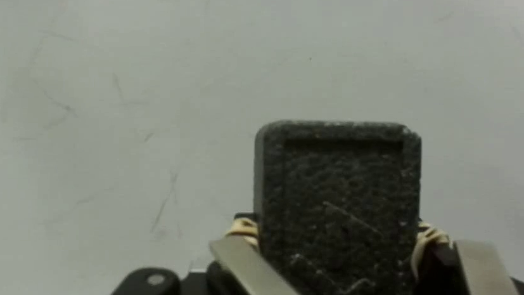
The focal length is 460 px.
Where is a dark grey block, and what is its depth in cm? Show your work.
Position in the image: (338, 169)
Opposite edges: (259, 229), (415, 233)
Size in the image = sqrt((415 - 259)^2 + (233 - 229)^2) = 156 px
True size: about 4.8 cm
Distance from the camera = focal length * true size / size in the image = 460 * 4.8 / 156 = 14.2 cm
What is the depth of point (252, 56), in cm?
24.5
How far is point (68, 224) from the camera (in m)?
0.23
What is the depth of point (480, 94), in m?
0.27
